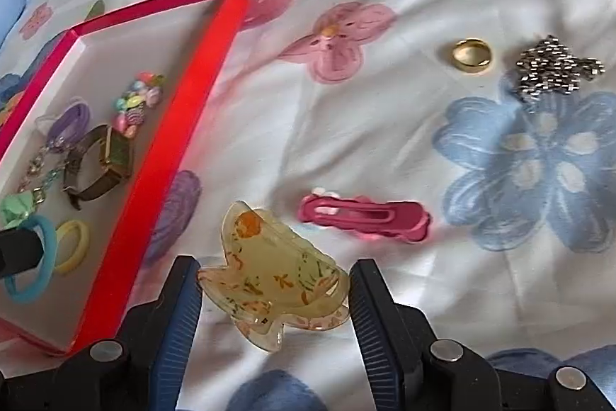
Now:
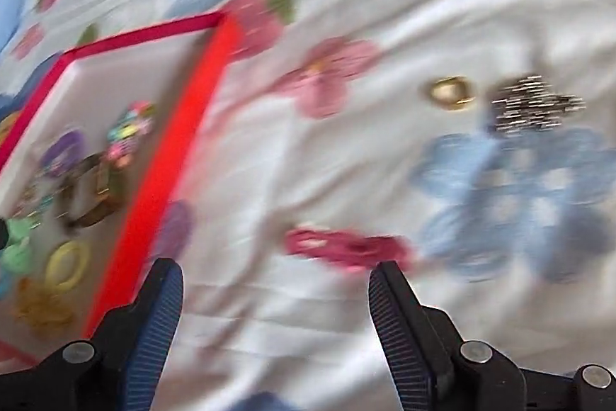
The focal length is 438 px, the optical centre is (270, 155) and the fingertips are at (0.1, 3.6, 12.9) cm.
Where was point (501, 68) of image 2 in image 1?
[520, 31]
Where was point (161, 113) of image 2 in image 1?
[168, 83]
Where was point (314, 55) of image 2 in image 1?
[326, 20]
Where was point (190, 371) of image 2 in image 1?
[199, 350]
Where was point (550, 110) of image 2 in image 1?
[572, 73]
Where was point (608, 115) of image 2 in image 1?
out of view
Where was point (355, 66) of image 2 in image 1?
[368, 31]
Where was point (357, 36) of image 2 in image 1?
[370, 1]
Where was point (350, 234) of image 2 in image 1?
[366, 201]
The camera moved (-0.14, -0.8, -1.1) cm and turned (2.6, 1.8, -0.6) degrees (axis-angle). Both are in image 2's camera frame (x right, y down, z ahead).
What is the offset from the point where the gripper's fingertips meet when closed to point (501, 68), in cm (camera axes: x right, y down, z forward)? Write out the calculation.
Same point in image 1: (520, 31)
Lens distortion: too large to triangulate
Estimated depth: about 23.2 cm
Right of the camera: about 13.8 cm
Down from the camera: about -5.2 cm
Offset = (right, down, depth) - fingertips = (13.8, -5.2, 23.2) - (0.1, 3.6, 12.9) = (13.7, -8.8, 10.3) cm
Between the fingers? no
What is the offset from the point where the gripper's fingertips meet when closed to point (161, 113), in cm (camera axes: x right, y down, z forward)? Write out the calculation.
Same point in image 1: (168, 83)
Lens distortion: too large to triangulate
Estimated depth: about 32.9 cm
Right of the camera: about -8.4 cm
Down from the camera: about -3.3 cm
Offset = (right, down, depth) - fingertips = (-8.4, -3.3, 32.9) - (0.1, 3.6, 12.9) = (-8.5, -6.9, 20.0) cm
Between the fingers? no
